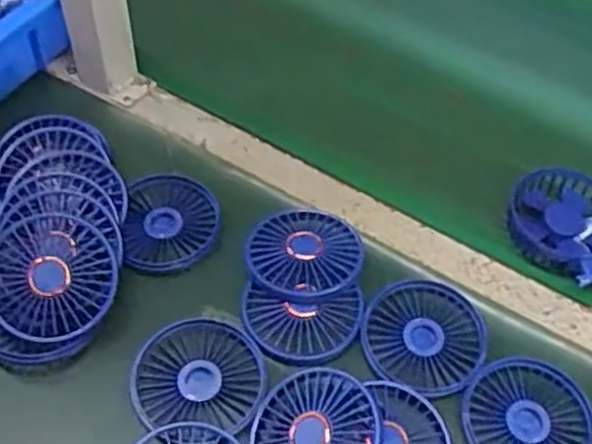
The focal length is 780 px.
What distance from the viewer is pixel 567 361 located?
546 millimetres

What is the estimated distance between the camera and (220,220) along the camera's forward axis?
61.4 cm

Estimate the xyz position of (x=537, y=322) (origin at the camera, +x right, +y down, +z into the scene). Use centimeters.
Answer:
(17.8, 7.4, 56.8)

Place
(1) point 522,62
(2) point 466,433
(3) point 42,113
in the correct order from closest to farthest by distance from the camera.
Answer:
(2) point 466,433 → (3) point 42,113 → (1) point 522,62

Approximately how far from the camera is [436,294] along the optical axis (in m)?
0.571

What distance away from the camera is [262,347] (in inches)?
21.76

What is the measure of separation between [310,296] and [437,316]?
0.094m

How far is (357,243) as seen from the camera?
0.585 meters

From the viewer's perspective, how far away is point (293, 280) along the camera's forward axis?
569 mm

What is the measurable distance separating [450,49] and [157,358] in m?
0.454

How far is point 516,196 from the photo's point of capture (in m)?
0.628

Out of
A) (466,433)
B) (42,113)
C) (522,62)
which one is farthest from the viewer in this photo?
(522,62)

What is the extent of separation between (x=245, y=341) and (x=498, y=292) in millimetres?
194

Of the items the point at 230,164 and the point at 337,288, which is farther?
the point at 230,164

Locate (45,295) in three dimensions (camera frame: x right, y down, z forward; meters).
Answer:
(-0.168, 0.049, 0.531)

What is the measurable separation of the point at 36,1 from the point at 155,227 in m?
0.210

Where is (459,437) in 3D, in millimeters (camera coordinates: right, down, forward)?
(110, 145, 524)

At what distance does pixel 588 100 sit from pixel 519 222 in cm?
19.1

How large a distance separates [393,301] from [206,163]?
199 mm

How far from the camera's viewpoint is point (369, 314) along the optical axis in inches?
22.13

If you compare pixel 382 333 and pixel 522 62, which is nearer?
pixel 382 333

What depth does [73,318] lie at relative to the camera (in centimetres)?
53.8

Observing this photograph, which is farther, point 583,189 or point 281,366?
point 583,189
